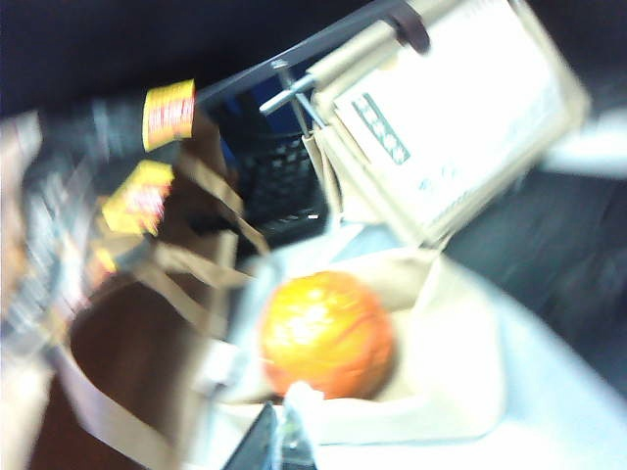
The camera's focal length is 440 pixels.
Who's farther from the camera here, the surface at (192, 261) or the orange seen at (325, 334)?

surface at (192, 261)

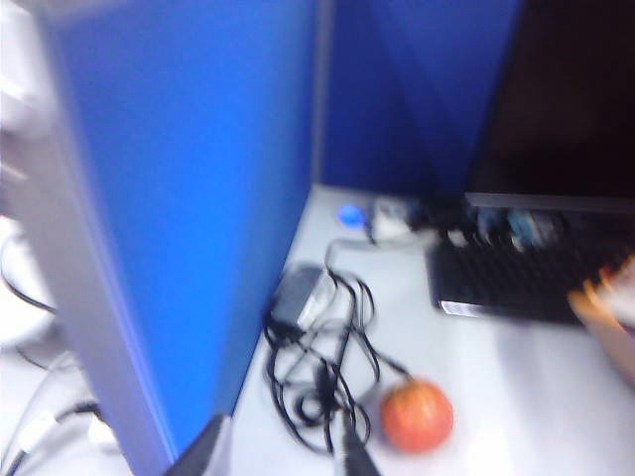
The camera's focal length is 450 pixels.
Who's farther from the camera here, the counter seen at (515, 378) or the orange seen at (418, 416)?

counter

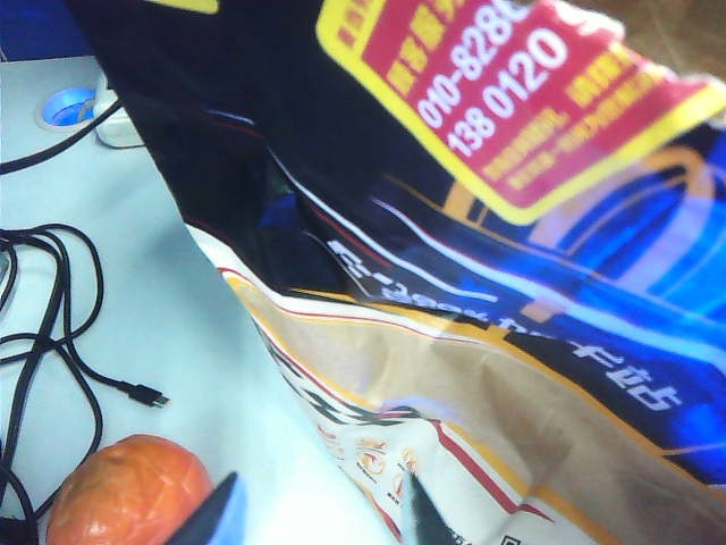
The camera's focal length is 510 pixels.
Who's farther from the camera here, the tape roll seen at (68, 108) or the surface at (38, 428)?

tape roll seen at (68, 108)

